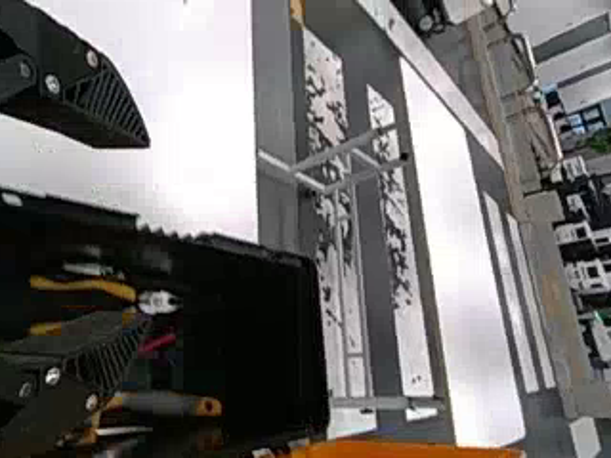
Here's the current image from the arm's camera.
* **depth at the grey-and-orange handle @ column 172, row 405:** 0.41 metres
* **the pliers @ column 159, row 304/pixel column 317, row 111 closer to camera:** the pliers @ column 159, row 304
* **pixel column 321, row 35 z-depth:** 2.62 metres
